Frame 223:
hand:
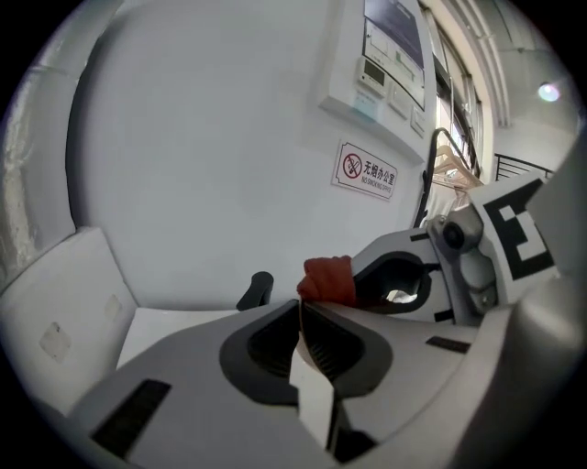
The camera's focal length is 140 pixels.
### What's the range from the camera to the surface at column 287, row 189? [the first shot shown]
30.7 centimeters

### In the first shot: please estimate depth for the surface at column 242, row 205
28.5 centimeters

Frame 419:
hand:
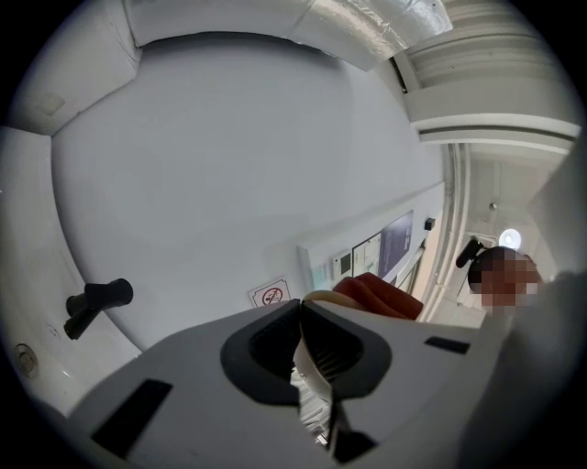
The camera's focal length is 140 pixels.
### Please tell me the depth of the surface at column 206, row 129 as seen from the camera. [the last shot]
21.6 centimeters

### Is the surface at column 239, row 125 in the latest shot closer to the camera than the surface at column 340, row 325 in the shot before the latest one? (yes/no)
No

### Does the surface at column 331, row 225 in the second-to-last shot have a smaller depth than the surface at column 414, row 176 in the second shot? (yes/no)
Yes

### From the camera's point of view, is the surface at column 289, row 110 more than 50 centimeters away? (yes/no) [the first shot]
No

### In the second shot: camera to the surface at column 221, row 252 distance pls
29.1 centimeters

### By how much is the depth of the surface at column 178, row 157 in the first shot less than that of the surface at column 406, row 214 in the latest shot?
48.8 centimeters

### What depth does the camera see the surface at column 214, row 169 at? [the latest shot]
24.8 centimeters

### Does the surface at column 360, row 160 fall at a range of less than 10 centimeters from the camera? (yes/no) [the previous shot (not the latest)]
No

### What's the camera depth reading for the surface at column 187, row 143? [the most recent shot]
20.5 centimeters

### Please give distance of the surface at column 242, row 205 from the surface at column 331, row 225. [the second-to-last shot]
23.8 centimeters

